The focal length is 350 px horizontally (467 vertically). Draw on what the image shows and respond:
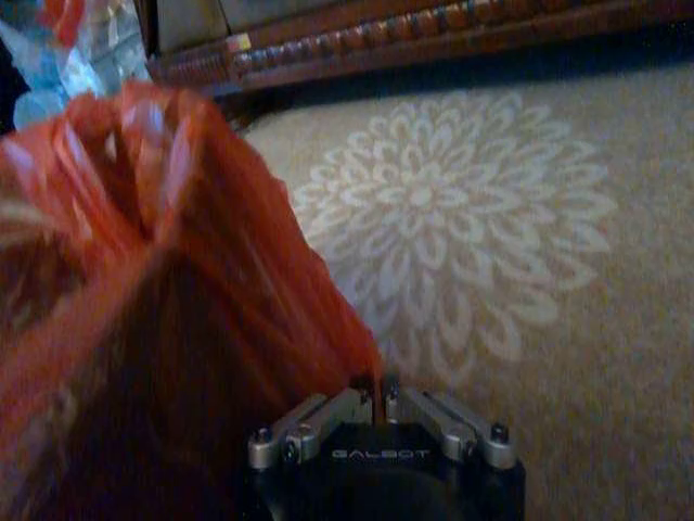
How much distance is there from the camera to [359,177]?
577 mm

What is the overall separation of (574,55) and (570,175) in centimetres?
24.0

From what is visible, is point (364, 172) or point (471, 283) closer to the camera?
point (471, 283)

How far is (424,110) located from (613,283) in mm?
384

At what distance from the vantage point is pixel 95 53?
0.811 meters

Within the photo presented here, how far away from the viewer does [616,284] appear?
339 mm

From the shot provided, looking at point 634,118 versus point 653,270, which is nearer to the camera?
point 653,270

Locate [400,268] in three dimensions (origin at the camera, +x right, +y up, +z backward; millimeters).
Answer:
(62, -1, -440)

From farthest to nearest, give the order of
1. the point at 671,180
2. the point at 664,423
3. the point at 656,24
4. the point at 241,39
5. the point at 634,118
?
the point at 241,39
the point at 634,118
the point at 656,24
the point at 671,180
the point at 664,423

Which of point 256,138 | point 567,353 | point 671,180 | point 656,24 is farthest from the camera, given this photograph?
point 256,138

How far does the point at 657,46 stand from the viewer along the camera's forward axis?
1.694 ft

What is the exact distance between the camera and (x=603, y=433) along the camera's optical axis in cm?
27.5

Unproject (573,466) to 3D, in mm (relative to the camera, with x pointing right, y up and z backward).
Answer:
(171, -115, -270)

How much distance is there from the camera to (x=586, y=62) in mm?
553

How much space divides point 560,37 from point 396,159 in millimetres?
248

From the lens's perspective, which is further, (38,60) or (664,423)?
(38,60)

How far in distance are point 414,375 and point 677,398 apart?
0.206 m

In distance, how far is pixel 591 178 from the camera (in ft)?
1.384

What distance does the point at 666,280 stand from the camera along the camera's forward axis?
325 mm

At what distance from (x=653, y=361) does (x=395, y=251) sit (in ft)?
0.876

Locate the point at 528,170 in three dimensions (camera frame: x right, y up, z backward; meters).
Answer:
(0.234, 0.095, -0.462)

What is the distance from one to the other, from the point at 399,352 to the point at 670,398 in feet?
0.730

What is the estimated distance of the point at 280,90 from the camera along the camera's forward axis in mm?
892
